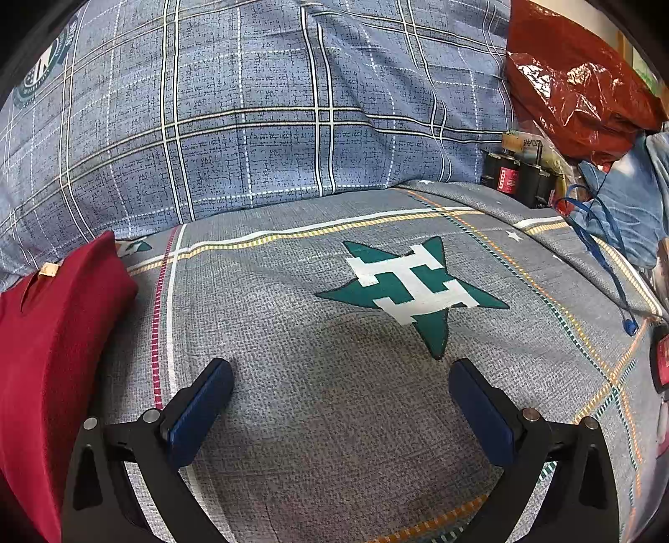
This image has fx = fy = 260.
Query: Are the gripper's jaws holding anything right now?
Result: No, the jaws are open and empty.
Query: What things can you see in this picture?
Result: There is grey fabric with a star emblem, a blue plaid pillow or cushion, a dark red cloth item, a shiny red plastic bag, a blue cord, some small black items and the two jaws of a gripper.
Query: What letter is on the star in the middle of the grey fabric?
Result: A white letter H
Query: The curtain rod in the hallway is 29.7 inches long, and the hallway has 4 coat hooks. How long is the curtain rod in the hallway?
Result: The curtain rod in the hallway is 29.7 inches long.
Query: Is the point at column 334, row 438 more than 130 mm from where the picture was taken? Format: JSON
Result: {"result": false}
